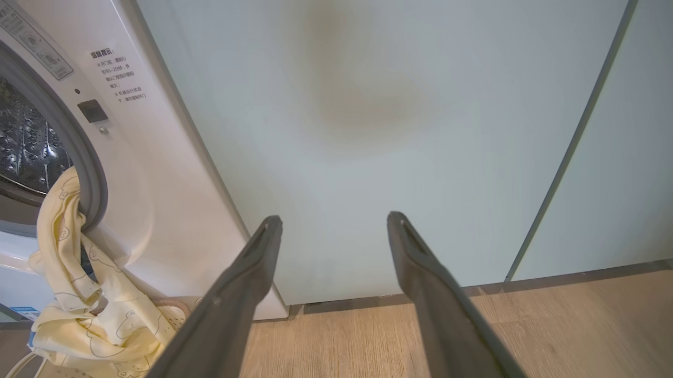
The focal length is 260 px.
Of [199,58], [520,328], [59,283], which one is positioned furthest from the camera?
[520,328]

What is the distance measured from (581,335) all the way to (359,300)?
42.7 centimetres

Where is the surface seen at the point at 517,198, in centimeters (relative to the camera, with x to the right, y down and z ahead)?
(24.6, 1.1, 34.2)

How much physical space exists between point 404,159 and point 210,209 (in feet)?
0.828

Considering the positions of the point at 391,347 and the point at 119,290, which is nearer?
the point at 119,290

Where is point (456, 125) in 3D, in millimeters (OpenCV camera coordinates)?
(129, -69, 272)

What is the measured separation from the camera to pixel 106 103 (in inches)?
9.46

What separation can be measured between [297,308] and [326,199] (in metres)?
0.347

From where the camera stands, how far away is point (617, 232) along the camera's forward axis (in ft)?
1.298

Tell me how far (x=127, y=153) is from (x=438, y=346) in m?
0.364

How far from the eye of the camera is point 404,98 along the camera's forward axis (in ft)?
0.827

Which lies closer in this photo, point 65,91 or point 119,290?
point 65,91

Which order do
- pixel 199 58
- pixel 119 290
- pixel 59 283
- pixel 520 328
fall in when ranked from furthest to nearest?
pixel 520 328, pixel 119 290, pixel 59 283, pixel 199 58

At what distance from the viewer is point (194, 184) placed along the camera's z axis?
306 millimetres

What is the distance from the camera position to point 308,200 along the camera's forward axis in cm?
32.9

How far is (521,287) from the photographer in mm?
548

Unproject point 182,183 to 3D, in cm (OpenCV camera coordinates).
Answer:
(-18.3, -0.7, 30.5)

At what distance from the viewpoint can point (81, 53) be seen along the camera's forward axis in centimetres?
21.2

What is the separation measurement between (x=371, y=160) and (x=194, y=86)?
19.4cm

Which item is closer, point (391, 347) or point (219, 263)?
point (219, 263)

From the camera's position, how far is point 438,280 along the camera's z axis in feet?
0.242

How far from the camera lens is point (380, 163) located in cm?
29.8

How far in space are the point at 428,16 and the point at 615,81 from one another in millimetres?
213
